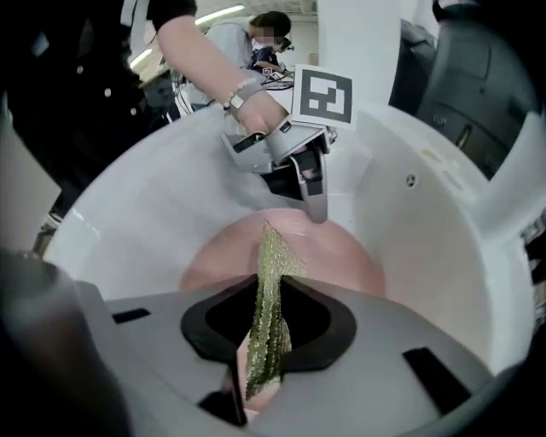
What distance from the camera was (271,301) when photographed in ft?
0.306

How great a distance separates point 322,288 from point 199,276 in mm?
156

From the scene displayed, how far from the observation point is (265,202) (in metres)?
0.237

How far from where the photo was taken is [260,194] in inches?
9.64

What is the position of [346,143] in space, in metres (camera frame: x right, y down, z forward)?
(0.149, -0.138, 0.218)

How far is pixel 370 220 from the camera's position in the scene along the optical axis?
0.186 m

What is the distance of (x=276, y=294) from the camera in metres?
0.097

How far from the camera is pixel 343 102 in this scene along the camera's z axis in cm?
8.9

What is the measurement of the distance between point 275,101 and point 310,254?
0.722 feet

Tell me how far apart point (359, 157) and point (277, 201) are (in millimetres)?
184

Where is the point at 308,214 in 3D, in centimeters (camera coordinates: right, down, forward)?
(5.8, 0.3, 20.0)

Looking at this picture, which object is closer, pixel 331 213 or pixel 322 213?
pixel 322 213

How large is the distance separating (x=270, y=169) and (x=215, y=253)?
0.142 m

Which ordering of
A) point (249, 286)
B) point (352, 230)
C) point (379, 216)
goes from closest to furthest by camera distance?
point (249, 286) < point (379, 216) < point (352, 230)

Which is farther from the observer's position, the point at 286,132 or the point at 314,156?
the point at 314,156

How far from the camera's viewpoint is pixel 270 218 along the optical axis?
20.8 centimetres

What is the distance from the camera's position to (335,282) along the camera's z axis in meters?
0.158

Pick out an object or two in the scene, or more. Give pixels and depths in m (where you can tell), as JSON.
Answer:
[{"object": "plate", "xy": [341, 265], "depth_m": 0.171}, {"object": "scrubber", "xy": [269, 315]}]
